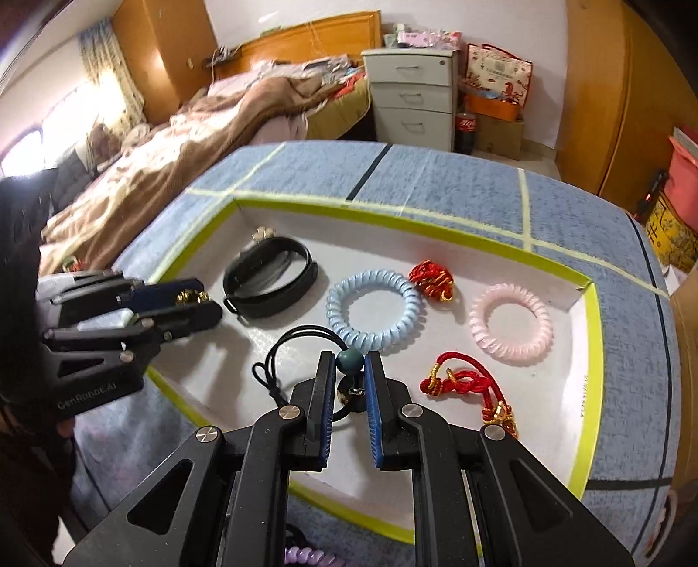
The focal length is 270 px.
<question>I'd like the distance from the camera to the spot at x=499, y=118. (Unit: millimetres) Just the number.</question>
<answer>983</answer>
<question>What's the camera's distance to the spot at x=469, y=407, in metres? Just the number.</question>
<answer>0.115</answer>
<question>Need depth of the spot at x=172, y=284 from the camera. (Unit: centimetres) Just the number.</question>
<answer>14.9</answer>
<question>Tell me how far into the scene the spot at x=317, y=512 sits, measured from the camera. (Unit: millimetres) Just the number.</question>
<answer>97</answer>
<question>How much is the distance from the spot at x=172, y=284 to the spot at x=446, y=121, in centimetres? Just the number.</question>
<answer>125.6</answer>
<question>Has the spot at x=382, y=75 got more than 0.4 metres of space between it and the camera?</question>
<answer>yes</answer>
